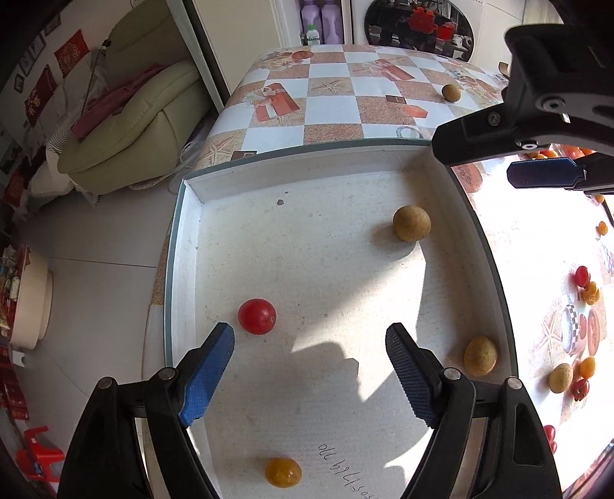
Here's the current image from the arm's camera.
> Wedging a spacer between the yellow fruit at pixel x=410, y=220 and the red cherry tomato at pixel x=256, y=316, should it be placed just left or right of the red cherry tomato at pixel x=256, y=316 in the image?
right
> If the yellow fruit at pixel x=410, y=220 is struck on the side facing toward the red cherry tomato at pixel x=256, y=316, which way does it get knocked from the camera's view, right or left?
right
